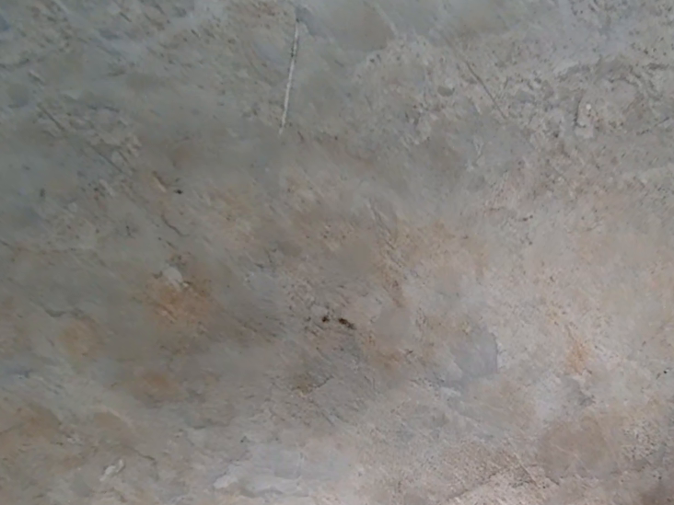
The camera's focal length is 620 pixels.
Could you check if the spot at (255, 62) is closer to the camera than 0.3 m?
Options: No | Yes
Yes
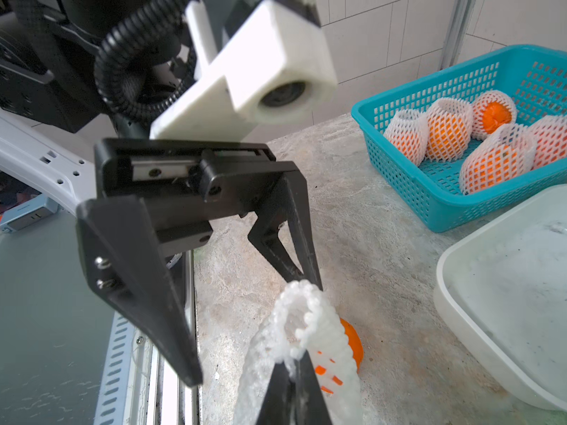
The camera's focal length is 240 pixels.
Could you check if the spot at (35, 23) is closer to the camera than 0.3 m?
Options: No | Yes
Yes
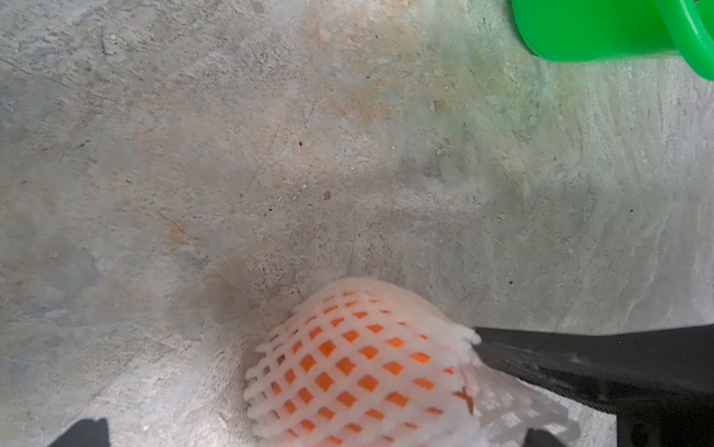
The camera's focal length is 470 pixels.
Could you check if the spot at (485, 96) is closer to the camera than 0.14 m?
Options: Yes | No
No
